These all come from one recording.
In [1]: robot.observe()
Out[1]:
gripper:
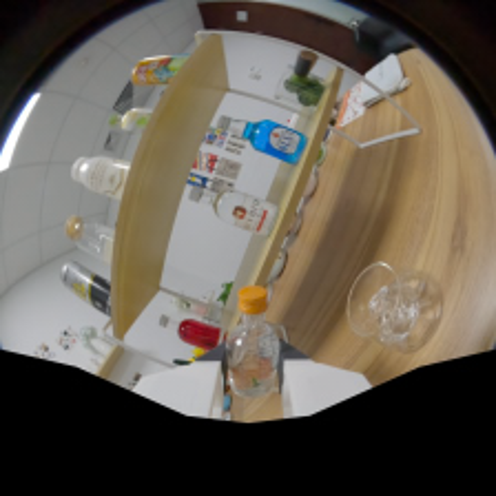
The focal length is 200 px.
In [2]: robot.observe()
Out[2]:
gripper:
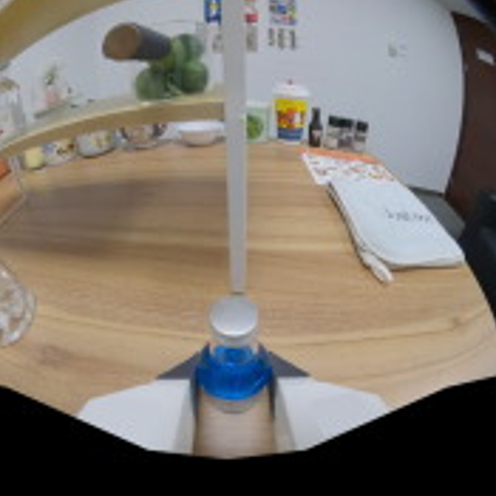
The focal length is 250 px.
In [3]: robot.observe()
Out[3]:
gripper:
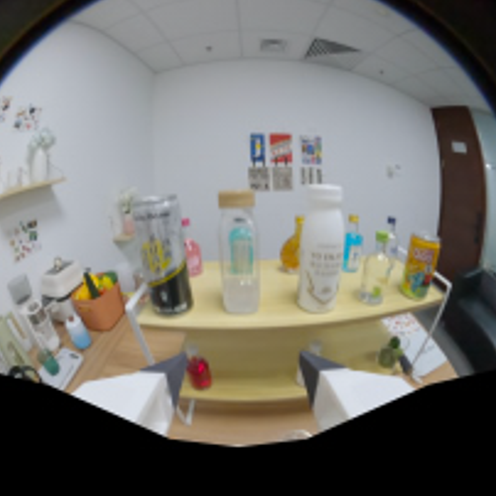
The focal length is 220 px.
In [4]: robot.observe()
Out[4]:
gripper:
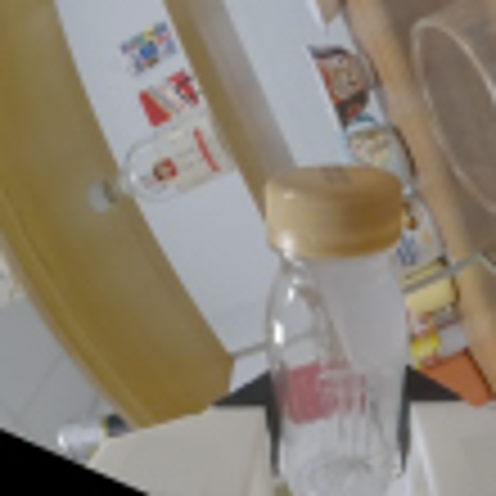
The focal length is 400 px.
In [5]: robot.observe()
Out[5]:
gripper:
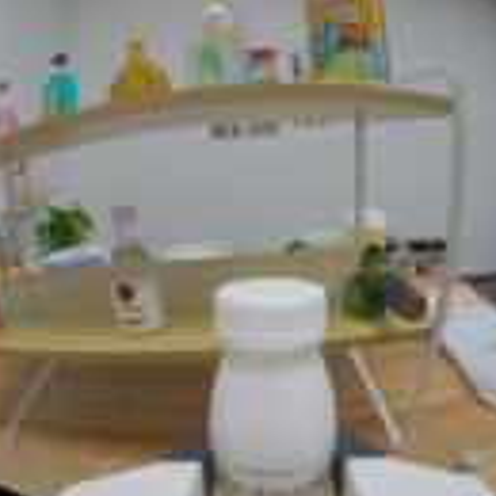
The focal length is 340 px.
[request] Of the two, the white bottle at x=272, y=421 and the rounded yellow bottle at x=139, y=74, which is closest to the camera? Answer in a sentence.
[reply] Between the white bottle at x=272, y=421 and the rounded yellow bottle at x=139, y=74, the one closer to the camera is the white bottle.
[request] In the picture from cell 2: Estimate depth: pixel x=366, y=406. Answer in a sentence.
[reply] The range from the camera to pixel x=366, y=406 is 2.7 in.
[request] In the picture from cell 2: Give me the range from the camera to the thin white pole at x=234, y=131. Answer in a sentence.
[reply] The estimated depth of the thin white pole at x=234, y=131 from the camera is 4.9 in.
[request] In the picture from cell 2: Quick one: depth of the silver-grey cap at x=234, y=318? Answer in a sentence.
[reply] Looking through the camera, the silver-grey cap at x=234, y=318 is about 3.5 in away.
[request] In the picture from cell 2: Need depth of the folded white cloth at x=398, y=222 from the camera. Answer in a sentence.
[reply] Looking through the camera, the folded white cloth at x=398, y=222 is about 11.3 in away.
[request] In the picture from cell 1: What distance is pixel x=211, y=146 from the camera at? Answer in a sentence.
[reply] Along the camera's viewing axis, pixel x=211, y=146 is 71.2 in out.
